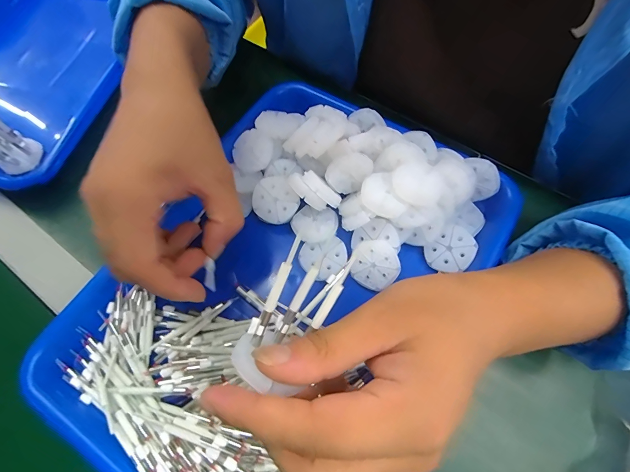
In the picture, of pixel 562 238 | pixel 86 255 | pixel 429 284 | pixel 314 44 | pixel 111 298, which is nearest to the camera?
pixel 429 284

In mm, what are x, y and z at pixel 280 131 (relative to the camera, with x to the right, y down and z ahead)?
(-30, -92, 291)

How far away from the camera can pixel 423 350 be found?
14.2 cm

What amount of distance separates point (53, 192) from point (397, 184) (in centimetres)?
32.7

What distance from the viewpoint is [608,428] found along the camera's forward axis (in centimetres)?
22.3

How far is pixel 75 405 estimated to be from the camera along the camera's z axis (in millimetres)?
227

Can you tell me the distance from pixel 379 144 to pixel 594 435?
0.831 ft

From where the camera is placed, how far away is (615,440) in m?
0.218

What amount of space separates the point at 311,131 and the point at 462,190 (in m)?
0.127

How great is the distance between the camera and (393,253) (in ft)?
0.826

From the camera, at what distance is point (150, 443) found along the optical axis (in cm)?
20.4

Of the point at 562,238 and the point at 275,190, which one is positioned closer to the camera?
the point at 562,238

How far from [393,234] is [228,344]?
149mm

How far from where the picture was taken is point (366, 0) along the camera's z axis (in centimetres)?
25.2

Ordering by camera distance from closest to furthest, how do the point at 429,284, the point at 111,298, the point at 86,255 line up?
the point at 429,284 < the point at 111,298 < the point at 86,255

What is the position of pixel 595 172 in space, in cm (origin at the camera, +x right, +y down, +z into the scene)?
(21.8, -5.0, 25.6)

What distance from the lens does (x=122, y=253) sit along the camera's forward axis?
186 mm

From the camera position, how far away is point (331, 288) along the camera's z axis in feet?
0.826

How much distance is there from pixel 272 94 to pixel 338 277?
0.190 meters

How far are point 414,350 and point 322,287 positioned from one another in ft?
0.397

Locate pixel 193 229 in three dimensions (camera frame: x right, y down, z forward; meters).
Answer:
(-0.090, -0.005, 0.242)

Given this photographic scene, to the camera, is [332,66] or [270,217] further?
[332,66]

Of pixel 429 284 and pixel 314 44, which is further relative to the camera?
pixel 314 44
